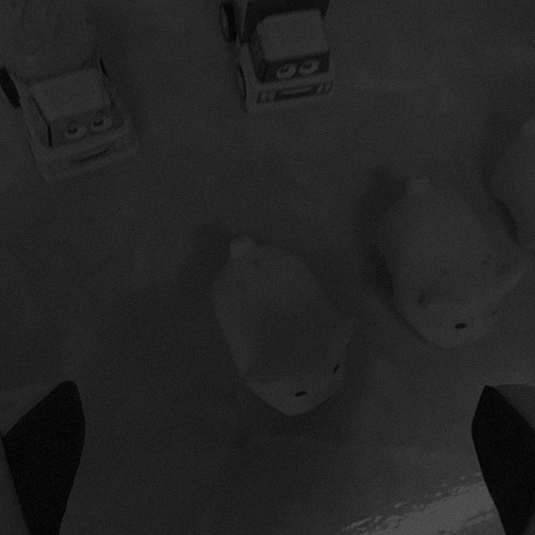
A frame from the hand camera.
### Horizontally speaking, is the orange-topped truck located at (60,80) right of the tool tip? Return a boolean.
False

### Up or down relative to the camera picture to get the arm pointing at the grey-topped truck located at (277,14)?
up

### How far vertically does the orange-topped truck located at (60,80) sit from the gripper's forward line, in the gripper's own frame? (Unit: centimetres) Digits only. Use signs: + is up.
3.6

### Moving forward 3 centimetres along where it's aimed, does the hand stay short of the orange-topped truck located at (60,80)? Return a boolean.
True

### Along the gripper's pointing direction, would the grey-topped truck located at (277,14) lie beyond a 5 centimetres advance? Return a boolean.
True

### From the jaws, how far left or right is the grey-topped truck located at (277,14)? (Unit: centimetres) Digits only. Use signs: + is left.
0.2

